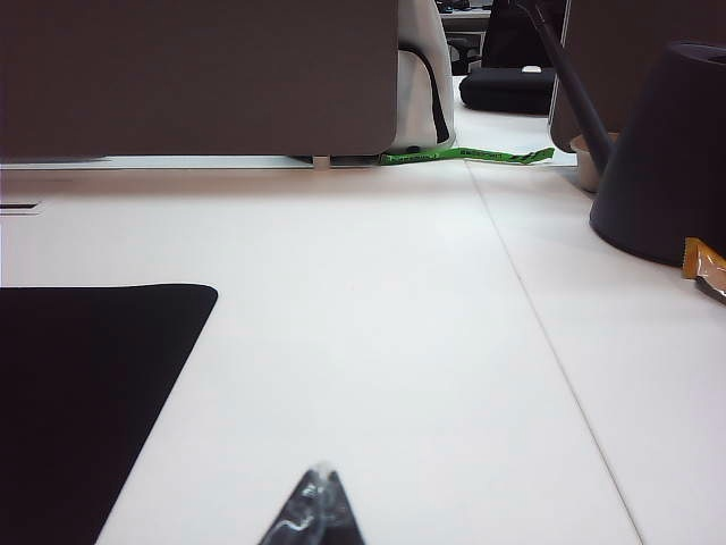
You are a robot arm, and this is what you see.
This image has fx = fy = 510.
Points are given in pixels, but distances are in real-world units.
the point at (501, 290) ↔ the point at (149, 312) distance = 11.1 inches
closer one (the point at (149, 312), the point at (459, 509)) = the point at (459, 509)
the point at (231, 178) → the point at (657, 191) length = 19.0 inches
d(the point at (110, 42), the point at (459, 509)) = 25.2 inches
